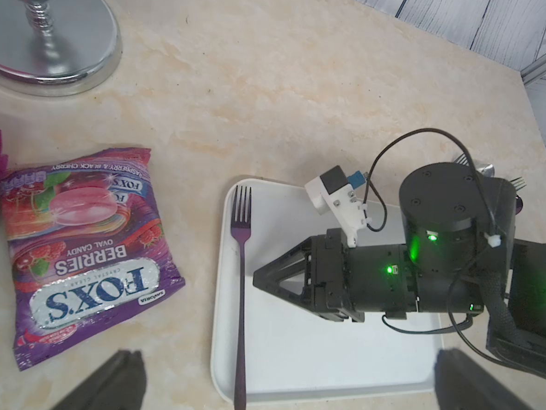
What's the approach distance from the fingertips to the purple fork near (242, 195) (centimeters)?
approx. 25.7 cm
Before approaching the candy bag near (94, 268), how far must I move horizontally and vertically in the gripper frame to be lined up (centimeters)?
15.6 cm left, 9.4 cm down
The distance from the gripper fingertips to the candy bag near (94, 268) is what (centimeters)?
approx. 23.1 cm
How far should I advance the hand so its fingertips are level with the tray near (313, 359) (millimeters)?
approx. 158 mm
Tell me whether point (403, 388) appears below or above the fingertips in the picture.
below
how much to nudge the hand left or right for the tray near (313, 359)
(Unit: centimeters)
3.9 cm right
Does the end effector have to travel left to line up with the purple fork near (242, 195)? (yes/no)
yes
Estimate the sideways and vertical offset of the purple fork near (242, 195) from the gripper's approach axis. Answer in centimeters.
4.1 cm left, 9.3 cm down
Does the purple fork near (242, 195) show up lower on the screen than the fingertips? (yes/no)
no
